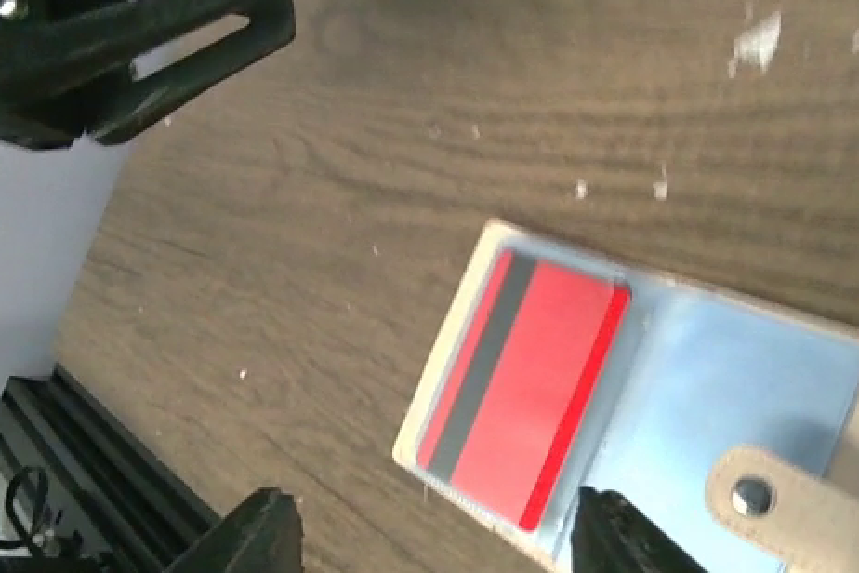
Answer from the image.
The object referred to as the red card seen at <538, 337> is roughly 86mm long.
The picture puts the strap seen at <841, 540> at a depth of 171mm.
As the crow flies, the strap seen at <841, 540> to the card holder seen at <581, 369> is 89mm.
